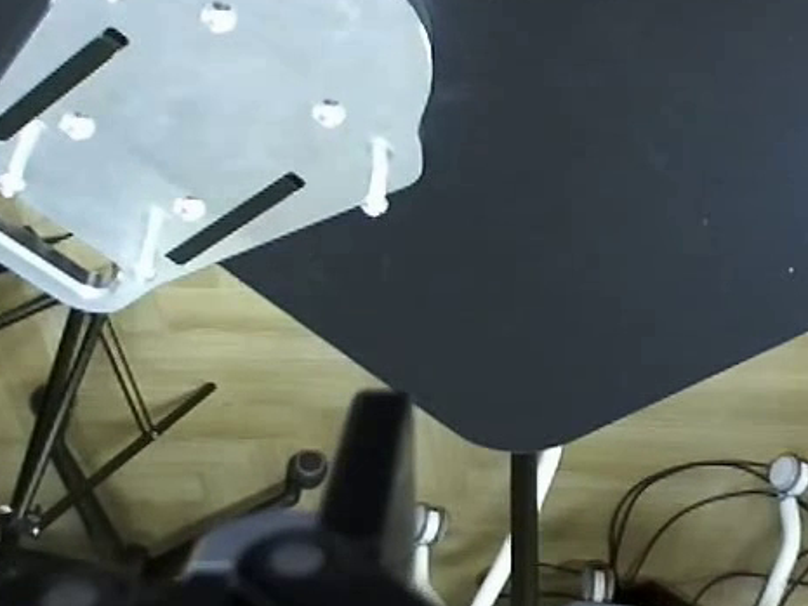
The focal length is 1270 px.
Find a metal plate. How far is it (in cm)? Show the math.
Location: (258, 92)
Edges: (47, 12), (315, 221)
Size in pixels = √((315 - 47)² + (221 - 12)²) = 340 px
Actual size ≈ 16.4 cm
Depth = focal length · actual size / size in pixels = 1270 · 16.4 / 340 = 61.3 cm
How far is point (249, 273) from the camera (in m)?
0.720
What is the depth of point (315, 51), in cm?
58.6
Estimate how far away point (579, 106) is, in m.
0.636
